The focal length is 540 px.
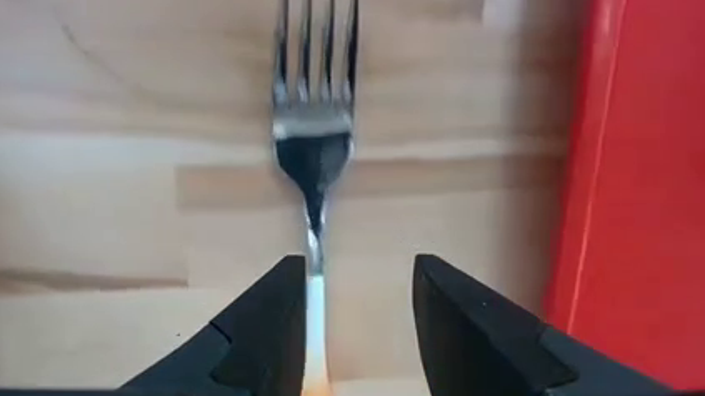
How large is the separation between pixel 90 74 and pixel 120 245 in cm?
5.9

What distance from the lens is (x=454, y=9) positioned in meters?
0.168

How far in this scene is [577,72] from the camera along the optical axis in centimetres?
18.0

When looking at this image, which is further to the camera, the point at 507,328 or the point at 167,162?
the point at 167,162

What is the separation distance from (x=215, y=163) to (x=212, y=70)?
0.030 meters

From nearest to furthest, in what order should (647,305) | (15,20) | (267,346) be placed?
(267,346) → (15,20) → (647,305)

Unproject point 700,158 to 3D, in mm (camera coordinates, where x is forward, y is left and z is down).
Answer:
(196, -122, -14)

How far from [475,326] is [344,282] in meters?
0.123

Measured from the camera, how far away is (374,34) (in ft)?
0.550

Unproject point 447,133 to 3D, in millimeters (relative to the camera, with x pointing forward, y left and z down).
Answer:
(182, -31, -22)

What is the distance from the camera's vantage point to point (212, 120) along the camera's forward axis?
6.71 inches

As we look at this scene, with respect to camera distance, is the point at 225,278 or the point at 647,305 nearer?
the point at 225,278

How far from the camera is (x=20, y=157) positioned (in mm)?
166

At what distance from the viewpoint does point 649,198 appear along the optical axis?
19.8 cm

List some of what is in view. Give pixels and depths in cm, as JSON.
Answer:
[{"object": "fork", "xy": [317, 133], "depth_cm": 17.6}]

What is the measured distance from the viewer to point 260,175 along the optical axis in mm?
179

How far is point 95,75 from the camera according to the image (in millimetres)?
160

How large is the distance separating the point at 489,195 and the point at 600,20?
6.5 cm
